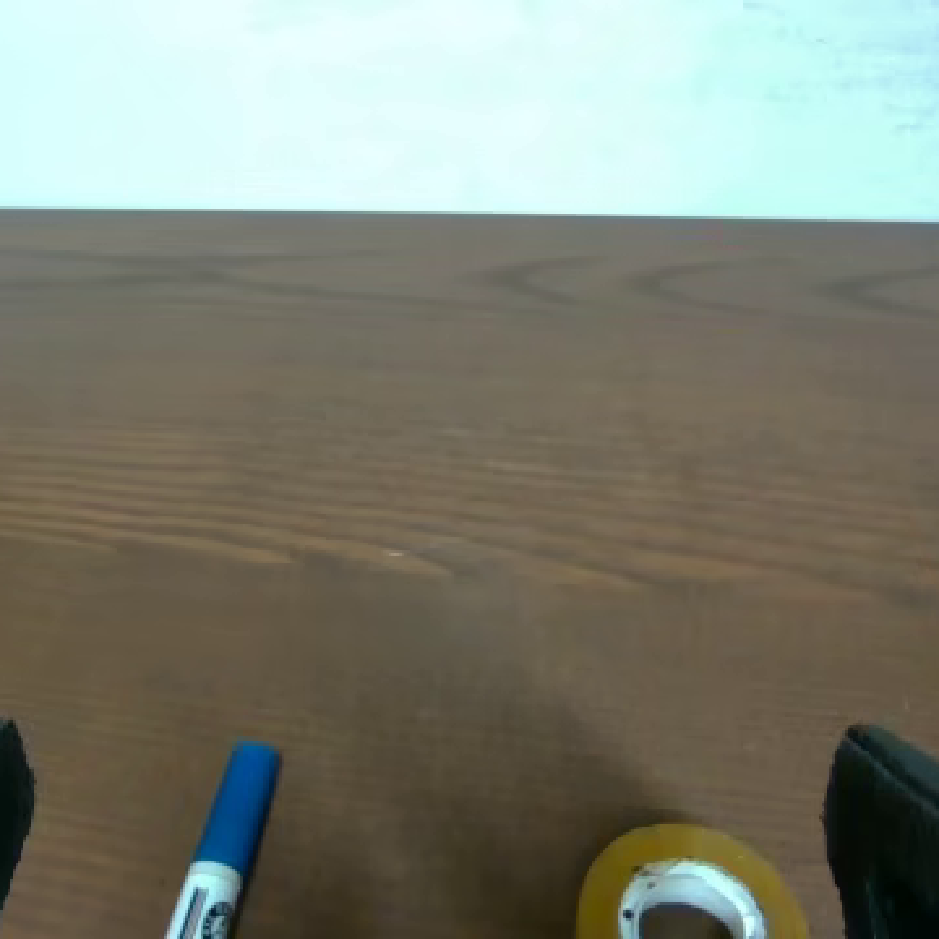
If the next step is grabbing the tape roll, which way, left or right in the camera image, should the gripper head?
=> right
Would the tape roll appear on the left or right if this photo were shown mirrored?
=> left
